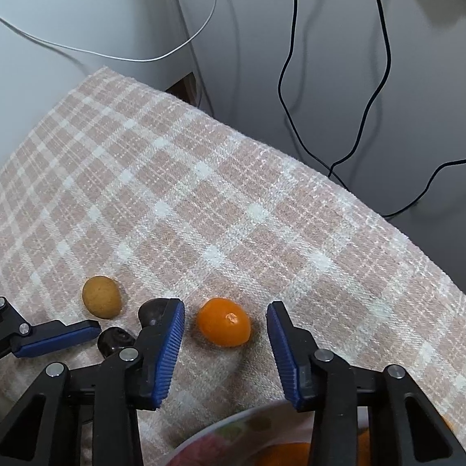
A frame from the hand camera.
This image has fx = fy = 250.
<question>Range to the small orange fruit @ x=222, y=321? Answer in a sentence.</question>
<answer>The depth is 12.0 cm.</answer>
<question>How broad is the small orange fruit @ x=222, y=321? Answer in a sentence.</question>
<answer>It's about 2.7 cm across.</answer>
